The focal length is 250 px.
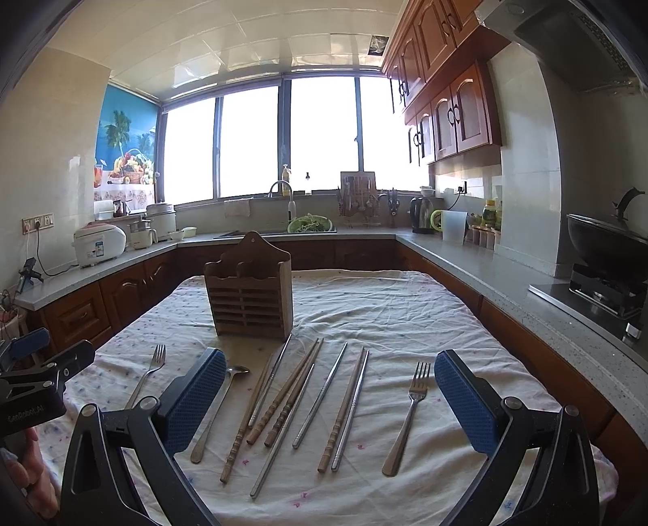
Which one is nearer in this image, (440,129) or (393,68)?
(440,129)

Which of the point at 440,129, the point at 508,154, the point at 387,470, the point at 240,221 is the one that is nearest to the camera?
the point at 387,470

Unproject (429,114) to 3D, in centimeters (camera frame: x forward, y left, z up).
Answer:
(125.1, -64.1, 104.6)

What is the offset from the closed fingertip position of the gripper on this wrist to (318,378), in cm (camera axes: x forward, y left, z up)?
(19.5, 1.6, -10.2)

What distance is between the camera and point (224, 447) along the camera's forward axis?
7.87 inches

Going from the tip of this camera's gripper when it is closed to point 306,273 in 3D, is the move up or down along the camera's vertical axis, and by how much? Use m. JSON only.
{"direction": "up", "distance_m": 0.048}

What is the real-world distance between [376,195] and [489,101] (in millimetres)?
1102

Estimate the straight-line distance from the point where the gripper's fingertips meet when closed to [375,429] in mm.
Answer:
171

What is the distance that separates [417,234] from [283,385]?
1285 millimetres

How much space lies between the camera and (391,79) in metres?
1.547

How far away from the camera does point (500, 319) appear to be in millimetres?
444

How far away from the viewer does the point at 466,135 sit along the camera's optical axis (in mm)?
912

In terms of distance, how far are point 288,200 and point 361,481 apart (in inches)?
75.34

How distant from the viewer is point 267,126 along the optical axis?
1.900 metres

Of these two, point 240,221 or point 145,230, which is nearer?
point 145,230

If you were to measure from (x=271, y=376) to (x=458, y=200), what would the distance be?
5.775 ft

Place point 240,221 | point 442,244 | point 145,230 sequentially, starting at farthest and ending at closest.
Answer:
1. point 240,221
2. point 145,230
3. point 442,244

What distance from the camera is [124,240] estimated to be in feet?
3.560

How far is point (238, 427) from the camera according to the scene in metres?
0.231

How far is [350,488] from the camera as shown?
0.531ft

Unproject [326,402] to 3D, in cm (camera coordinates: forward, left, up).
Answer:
(27.8, 0.4, -15.2)

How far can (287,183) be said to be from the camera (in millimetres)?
1737

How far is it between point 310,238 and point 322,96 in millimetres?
1461

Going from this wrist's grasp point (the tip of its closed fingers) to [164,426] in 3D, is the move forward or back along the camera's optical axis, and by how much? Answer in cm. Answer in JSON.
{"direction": "back", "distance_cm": 7.6}

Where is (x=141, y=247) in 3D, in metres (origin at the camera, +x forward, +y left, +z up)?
(1.318, 1.254, 0.200)

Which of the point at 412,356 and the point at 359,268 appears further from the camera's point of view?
the point at 359,268

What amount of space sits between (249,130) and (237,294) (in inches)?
83.53
